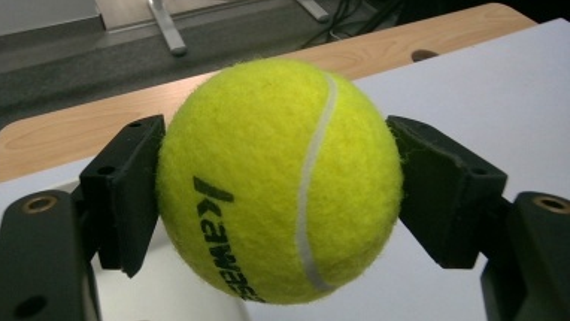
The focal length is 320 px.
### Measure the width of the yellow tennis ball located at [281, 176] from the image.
Measured across, the yellow tennis ball located at [281, 176] comes to 6.5 centimeters.

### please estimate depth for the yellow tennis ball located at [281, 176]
The depth of the yellow tennis ball located at [281, 176] is 7.0 centimeters.

